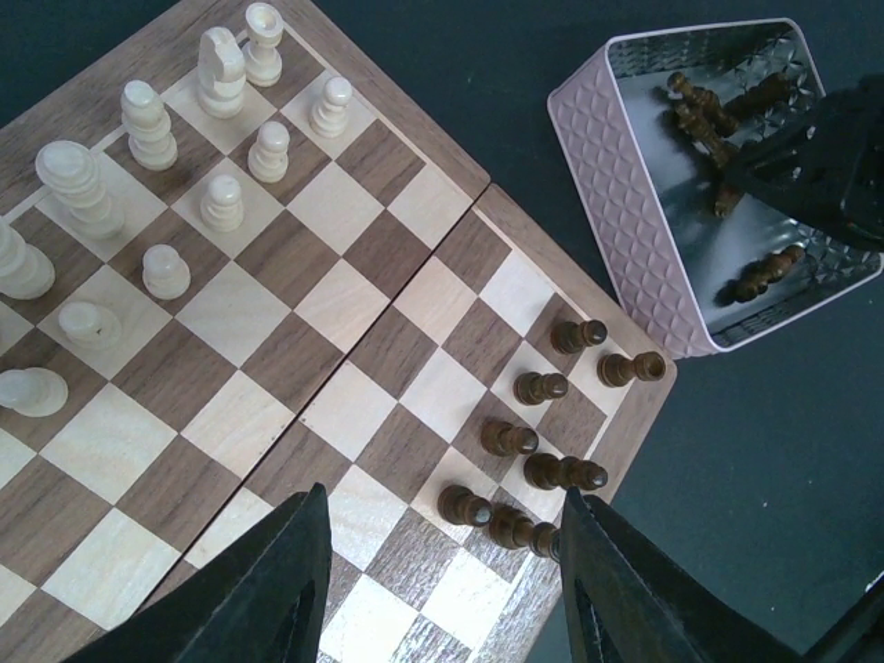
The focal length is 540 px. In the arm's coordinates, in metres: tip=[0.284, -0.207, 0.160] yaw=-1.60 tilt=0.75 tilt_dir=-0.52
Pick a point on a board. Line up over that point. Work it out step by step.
Board: pixel (185, 431)
Spot straight below the gripper: (316, 478)
Offset right in the picture ≈ -0.048 m
Offset up in the picture ≈ 0.018 m
Picture right, in the arm's axes = (cos(yaw), sin(yaw)) = (cos(-1.60), sin(-1.60)) = (-0.029, -1.000)
Picture up, in the arm's axes = (-sin(yaw), cos(yaw)) = (1.000, -0.029)
Move = offset right × picture right + offset up × picture up = -0.048 × (-0.029, -1.000) + 0.018 × (1.000, -0.029) = (0.019, 0.047) m
Target = tip + move = (0.284, -0.207) + (0.019, 0.047) = (0.303, -0.160) m
Distance to move = √(0.019² + 0.047²) = 0.051 m
Lined up before the move (within 0.02 m)? 0.051 ≥ 0.02, so no
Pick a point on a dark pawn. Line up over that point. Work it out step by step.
Dark pawn: pixel (547, 473)
Spot straight below the gripper: (316, 478)
Offset right in the picture ≈ 0.097 m
Offset up in the picture ≈ 0.002 m
Picture right, in the arm's axes = (cos(yaw), sin(yaw)) = (cos(-1.60), sin(-1.60)) = (-0.029, -1.000)
Picture up, in the arm's axes = (-sin(yaw), cos(yaw)) = (1.000, -0.029)
Move = offset right × picture right + offset up × picture up = 0.097 × (-0.029, -1.000) + 0.002 × (1.000, -0.029) = (-0.001, -0.097) m
Target = tip + move = (0.284, -0.207) + (-0.001, -0.097) = (0.283, -0.304) m
Distance to move = √((-0.001)² + (-0.097)²) = 0.097 m
Lined up before the move (within 0.02 m)? 0.097 ≥ 0.02, so no
